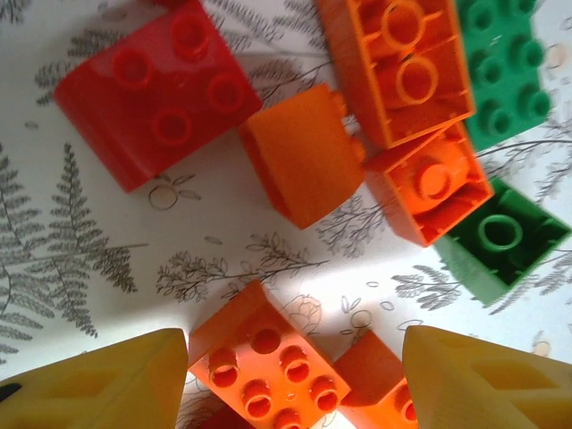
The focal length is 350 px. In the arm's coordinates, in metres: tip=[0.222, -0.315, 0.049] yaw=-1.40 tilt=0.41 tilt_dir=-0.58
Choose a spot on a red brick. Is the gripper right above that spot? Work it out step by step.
Red brick: pixel (153, 89)
Going straight down, the gripper lands at: (282, 320)
Error right in the picture ~ -0.032 m
Error up in the picture ~ 0.066 m
Picture right, in the arm's axes = (cos(yaw), sin(yaw)) = (cos(-1.40), sin(-1.40)) = (0.170, -0.985)
Picture up, in the arm's axes = (-sin(yaw), cos(yaw)) = (0.985, 0.170)
Move = error right * picture right + error up * picture up = -0.032 * (0.170, -0.985) + 0.066 * (0.985, 0.170) = (0.060, 0.043) m
New position = tip + move = (0.222, -0.315) + (0.060, 0.043) = (0.282, -0.272) m
Length of the move = sqrt(0.060**2 + 0.043**2) = 0.074 m
Lined up (within 0.02 m)? 0.074 >= 0.02, so no
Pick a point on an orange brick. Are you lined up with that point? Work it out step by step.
Orange brick: pixel (269, 362)
Going straight down, the gripper lands at: (282, 320)
Error right in the picture ~ -0.004 m
Error up in the picture ~ -0.015 m
Picture right, in the arm's axes = (cos(yaw), sin(yaw)) = (cos(-1.40), sin(-1.40)) = (0.170, -0.985)
Picture up, in the arm's axes = (-sin(yaw), cos(yaw)) = (0.985, 0.170)
Move = error right * picture right + error up * picture up = -0.004 * (0.170, -0.985) + (-0.015) * (0.985, 0.170) = (-0.015, 0.001) m
New position = tip + move = (0.222, -0.315) + (-0.015, 0.001) = (0.207, -0.314) m
Length of the move = sqrt((-0.015)**2 + 0.001**2) = 0.015 m
Lined up (within 0.02 m)? 0.015 < 0.02, so yes
